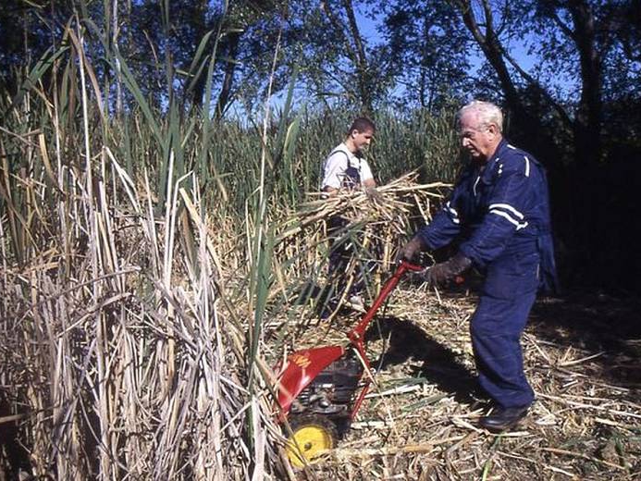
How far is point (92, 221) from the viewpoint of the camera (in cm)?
215

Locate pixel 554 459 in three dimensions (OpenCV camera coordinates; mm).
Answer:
(1199, 1120, 3272)

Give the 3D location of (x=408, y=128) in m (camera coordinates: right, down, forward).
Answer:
(1.06, -1.36, 7.71)

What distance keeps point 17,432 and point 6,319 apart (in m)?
0.52

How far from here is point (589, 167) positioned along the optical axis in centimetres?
733

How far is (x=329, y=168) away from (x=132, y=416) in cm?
331

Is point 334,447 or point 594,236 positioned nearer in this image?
point 334,447

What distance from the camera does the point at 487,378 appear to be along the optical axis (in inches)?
140

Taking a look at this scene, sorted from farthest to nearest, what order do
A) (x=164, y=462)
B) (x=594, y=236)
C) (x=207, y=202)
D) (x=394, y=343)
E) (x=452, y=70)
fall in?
1. (x=452, y=70)
2. (x=594, y=236)
3. (x=394, y=343)
4. (x=207, y=202)
5. (x=164, y=462)

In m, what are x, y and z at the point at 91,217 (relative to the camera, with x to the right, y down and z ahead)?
(-0.78, -0.08, 2.15)

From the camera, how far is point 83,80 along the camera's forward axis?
208 centimetres

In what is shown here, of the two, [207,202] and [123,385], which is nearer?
[123,385]

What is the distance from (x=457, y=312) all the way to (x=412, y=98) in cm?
1098

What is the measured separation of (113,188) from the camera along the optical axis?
7.33 feet

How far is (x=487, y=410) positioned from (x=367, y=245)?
1286 millimetres

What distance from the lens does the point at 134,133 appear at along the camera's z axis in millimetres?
2998

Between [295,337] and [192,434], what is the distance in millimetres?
746

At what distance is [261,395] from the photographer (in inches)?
87.0

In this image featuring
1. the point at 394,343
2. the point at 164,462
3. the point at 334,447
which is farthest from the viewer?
the point at 394,343

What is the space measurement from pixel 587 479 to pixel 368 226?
1.62 meters

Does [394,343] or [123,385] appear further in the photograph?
[394,343]

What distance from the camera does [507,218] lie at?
126 inches

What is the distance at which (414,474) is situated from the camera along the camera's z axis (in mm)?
3123
